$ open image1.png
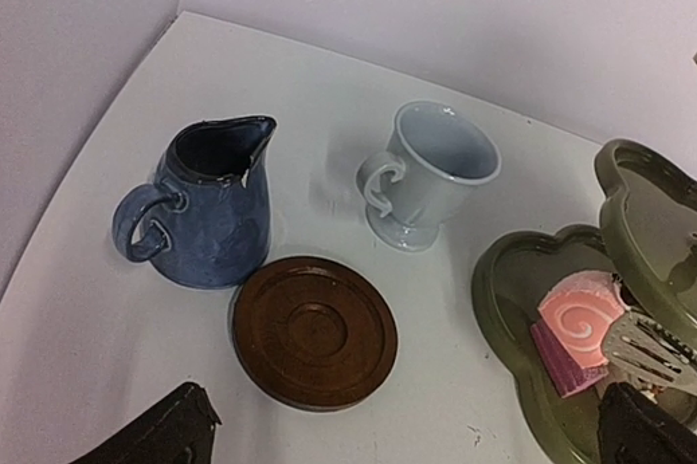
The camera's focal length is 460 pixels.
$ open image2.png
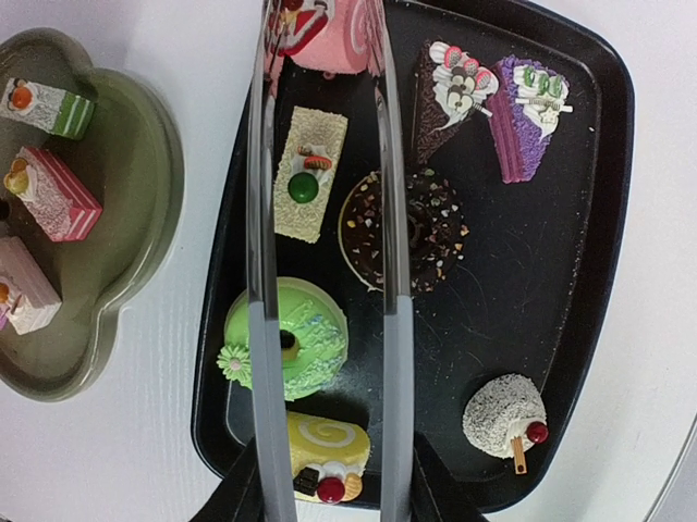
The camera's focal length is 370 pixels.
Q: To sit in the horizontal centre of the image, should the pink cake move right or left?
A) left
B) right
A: B
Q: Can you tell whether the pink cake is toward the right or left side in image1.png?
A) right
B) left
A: A
